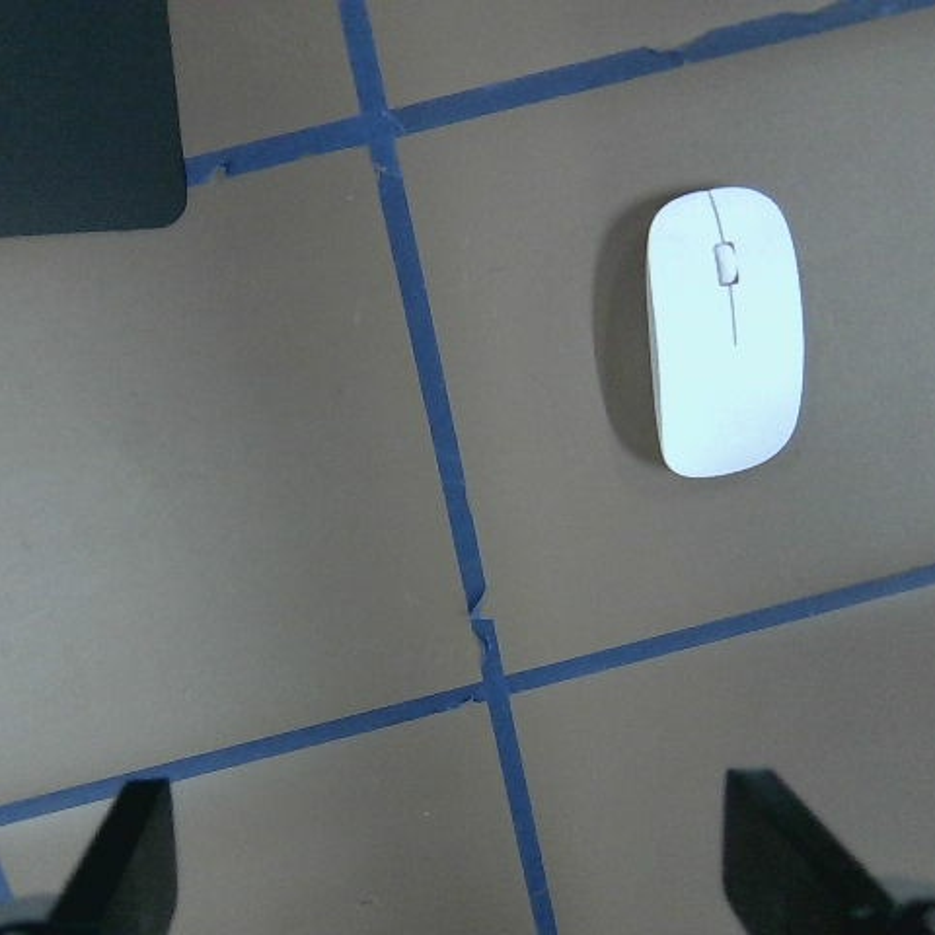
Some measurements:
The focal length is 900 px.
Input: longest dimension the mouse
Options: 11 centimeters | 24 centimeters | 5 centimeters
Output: 11 centimeters
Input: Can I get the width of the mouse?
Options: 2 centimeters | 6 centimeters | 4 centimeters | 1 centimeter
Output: 6 centimeters
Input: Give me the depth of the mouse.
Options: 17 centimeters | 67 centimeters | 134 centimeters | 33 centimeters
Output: 33 centimeters
